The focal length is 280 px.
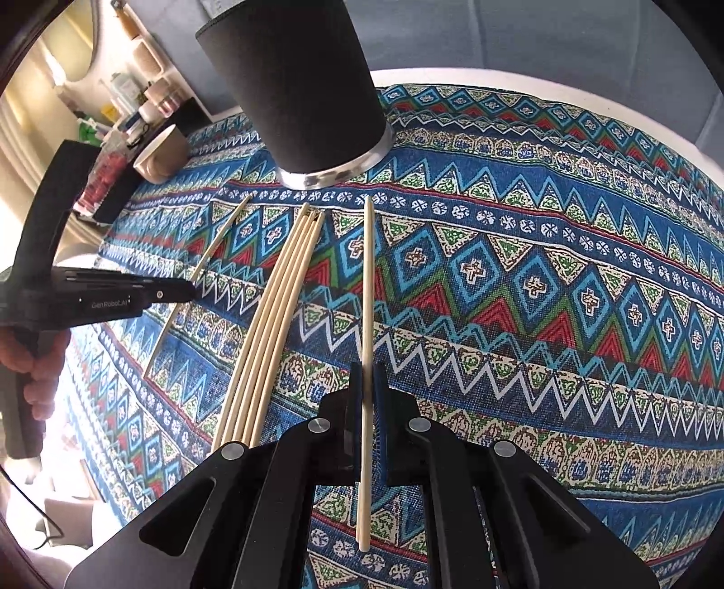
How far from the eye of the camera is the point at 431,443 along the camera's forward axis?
0.229 feet

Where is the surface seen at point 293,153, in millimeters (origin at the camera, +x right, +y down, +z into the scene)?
(-52, -114, 190)

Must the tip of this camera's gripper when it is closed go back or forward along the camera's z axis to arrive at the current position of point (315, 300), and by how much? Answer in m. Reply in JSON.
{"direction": "forward", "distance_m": 0.037}

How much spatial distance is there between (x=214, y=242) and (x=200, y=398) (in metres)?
0.136

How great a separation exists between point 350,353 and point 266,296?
0.070m

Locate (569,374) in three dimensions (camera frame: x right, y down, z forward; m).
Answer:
(0.104, 0.036, 0.107)

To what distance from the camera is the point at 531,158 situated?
6.50 inches

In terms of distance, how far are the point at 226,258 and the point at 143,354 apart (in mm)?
125

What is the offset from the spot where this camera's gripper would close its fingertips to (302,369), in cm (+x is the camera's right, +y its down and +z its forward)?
(-3.3, 0.1, 2.1)

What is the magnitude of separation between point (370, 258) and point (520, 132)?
0.183m

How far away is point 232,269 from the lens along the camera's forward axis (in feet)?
0.656

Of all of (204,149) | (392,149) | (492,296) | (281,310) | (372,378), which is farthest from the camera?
(204,149)

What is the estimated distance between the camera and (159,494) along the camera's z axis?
135 mm

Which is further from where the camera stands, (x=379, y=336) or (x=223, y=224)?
(x=223, y=224)

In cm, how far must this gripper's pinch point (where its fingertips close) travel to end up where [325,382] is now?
2.5

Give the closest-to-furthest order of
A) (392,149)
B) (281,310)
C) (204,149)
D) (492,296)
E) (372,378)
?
(372,378)
(492,296)
(281,310)
(392,149)
(204,149)

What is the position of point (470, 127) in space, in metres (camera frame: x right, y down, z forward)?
(0.095, -0.152, 0.196)

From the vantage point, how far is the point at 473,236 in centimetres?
15.3

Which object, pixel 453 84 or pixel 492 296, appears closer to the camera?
pixel 492 296

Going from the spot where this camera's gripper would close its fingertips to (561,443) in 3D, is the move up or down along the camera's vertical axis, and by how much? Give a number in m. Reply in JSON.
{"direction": "down", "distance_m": 0.031}

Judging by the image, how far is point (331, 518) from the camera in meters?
0.110

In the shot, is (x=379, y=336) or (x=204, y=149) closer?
(x=379, y=336)

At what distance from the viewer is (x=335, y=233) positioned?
184 millimetres

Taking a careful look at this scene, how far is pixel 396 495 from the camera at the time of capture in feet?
0.358

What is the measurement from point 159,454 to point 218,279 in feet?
0.501

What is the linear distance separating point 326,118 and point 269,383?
0.579ft

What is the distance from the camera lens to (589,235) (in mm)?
131
